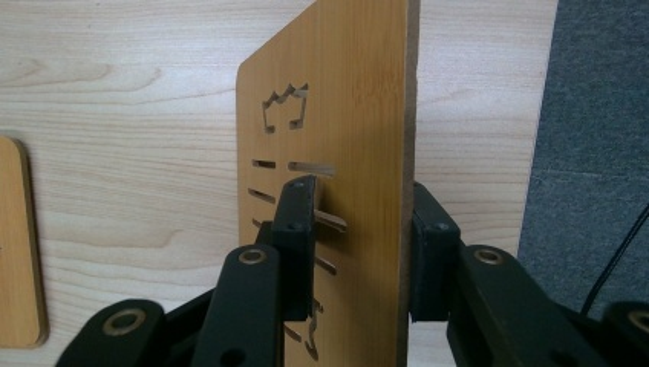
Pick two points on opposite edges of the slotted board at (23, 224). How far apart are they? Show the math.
True span ≈ 13.1 cm
Edges: (23, 152), (23, 346)
Span in pixels = 346 - 152 = 194 px
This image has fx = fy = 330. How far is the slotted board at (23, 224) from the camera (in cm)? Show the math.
Distance from the camera = focal length · true span / span in pixels = 330 · 13.1 / 194 = 22.3 cm
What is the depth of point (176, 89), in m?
0.198
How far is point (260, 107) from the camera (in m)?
0.164
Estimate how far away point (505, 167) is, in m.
0.177
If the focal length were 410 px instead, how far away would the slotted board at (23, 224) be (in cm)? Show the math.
Distance from the camera = focal length · true span / span in pixels = 410 · 13.1 / 194 = 27.7 cm
